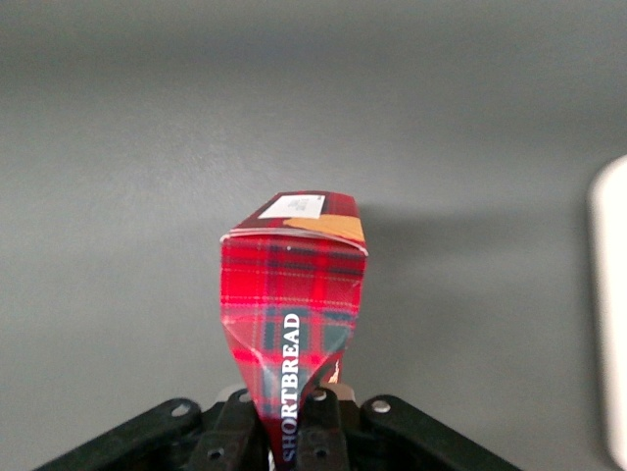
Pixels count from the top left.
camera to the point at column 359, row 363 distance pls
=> 12.2 inches
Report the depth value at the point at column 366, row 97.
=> 11.2 inches
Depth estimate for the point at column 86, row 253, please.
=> 11.9 inches
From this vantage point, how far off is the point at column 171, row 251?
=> 11.8 inches
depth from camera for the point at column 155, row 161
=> 11.5 inches
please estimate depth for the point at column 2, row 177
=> 11.6 inches
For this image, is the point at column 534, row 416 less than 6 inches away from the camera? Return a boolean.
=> False
